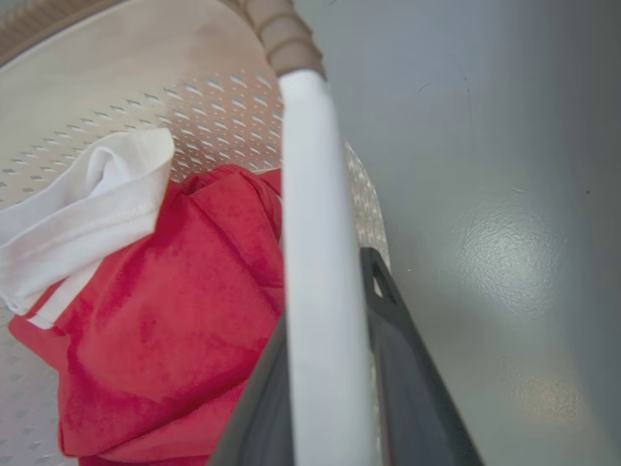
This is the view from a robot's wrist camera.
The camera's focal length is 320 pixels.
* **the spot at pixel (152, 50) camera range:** 13.3cm
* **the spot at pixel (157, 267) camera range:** 15.4cm
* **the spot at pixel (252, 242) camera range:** 14.7cm
